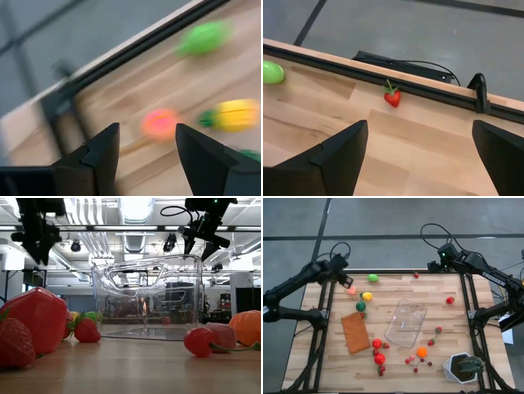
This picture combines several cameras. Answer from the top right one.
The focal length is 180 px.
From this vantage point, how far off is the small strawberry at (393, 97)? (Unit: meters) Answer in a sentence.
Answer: The small strawberry at (393, 97) lies at roughly 0.342 m from the camera.
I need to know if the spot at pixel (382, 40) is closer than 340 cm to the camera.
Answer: Yep.
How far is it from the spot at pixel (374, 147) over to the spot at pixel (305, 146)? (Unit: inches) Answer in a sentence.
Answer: The spot at pixel (305, 146) lies at a distance from the spot at pixel (374, 147) of about 5.6 in.
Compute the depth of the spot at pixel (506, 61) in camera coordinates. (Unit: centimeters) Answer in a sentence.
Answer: The spot at pixel (506, 61) appears at a camera distance of 125.4 cm.
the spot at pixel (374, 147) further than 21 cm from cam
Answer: Yep.
